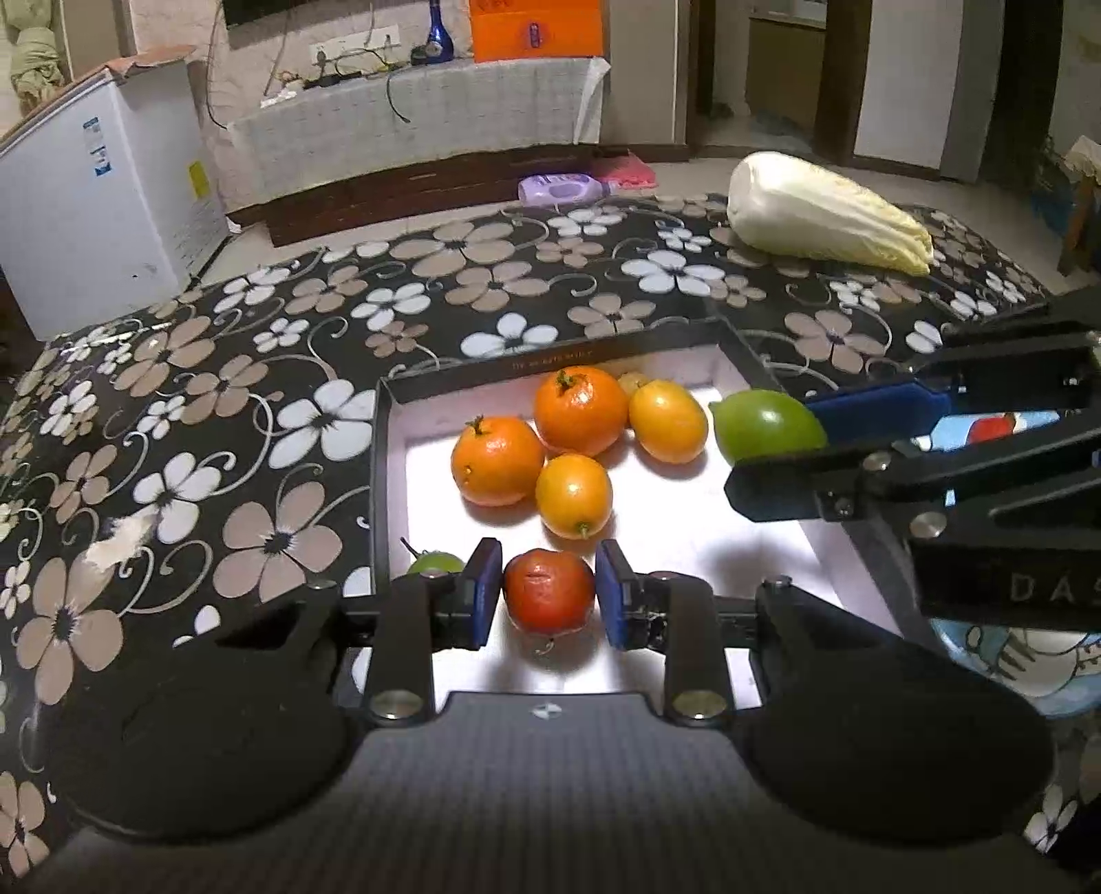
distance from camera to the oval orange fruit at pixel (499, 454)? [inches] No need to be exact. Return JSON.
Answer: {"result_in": 8}
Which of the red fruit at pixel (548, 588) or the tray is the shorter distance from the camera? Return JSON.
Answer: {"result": "red fruit"}
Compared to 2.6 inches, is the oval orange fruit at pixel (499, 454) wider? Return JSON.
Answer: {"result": false}
